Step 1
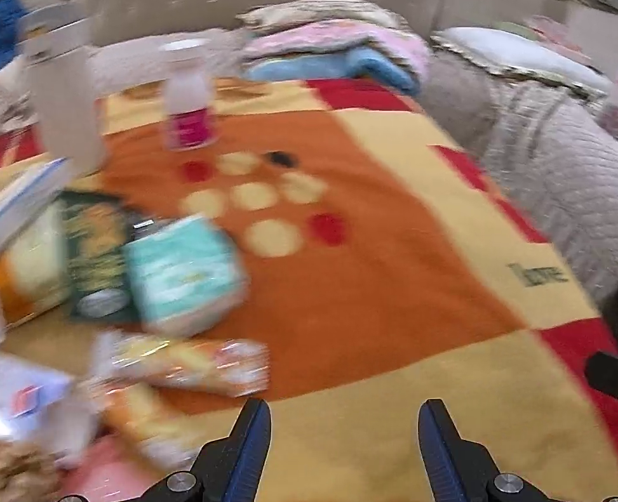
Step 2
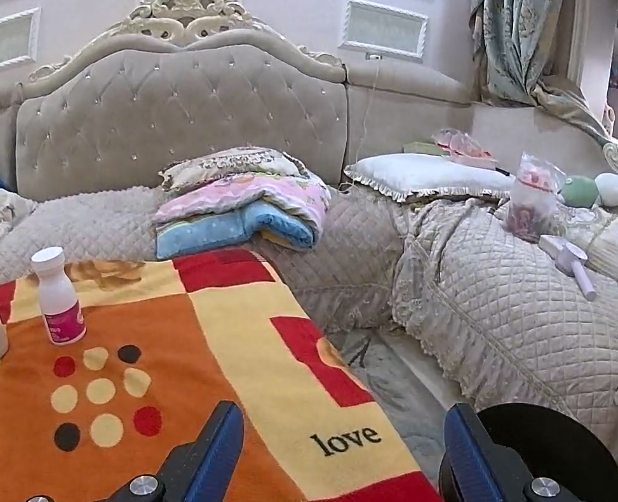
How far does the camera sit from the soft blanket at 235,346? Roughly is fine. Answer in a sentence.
Seen from the camera, the soft blanket at 235,346 lies at a depth of 16 in.
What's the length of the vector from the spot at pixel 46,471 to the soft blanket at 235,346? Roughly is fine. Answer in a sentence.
A string stretched from the spot at pixel 46,471 to the soft blanket at 235,346 would measure 9 in.
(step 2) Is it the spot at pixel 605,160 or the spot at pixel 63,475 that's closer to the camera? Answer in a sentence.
From the camera's viewpoint, the closer of the spot at pixel 605,160 and the spot at pixel 63,475 is the spot at pixel 63,475.
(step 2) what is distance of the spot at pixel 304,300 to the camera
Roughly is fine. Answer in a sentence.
The distance from the camera to the spot at pixel 304,300 is 47 in.
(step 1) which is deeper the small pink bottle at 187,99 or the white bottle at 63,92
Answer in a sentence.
Comparing how far the small pink bottle at 187,99 and the white bottle at 63,92 are from the camera, the farther is the small pink bottle.
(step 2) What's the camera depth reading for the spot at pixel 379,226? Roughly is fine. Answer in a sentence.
The spot at pixel 379,226 has a depth from the camera of 50 in.
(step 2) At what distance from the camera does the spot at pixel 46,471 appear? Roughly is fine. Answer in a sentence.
The estimated depth of the spot at pixel 46,471 from the camera is 9 in.
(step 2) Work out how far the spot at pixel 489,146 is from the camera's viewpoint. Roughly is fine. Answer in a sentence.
The camera's distance to the spot at pixel 489,146 comes out to 71 in.
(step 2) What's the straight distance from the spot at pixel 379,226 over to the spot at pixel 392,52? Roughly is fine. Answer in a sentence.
The direct distance between the spot at pixel 379,226 and the spot at pixel 392,52 works out to 47 in.
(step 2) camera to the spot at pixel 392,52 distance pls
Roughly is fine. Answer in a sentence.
The spot at pixel 392,52 appears at a camera distance of 74 in.
